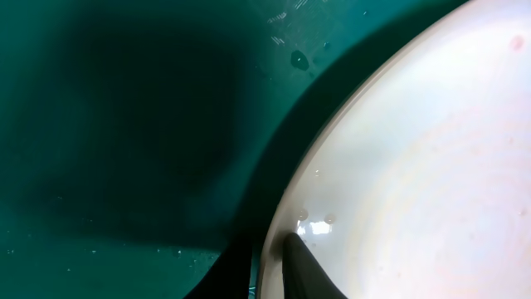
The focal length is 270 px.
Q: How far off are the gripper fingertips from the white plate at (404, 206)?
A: The gap is 5.2 cm.
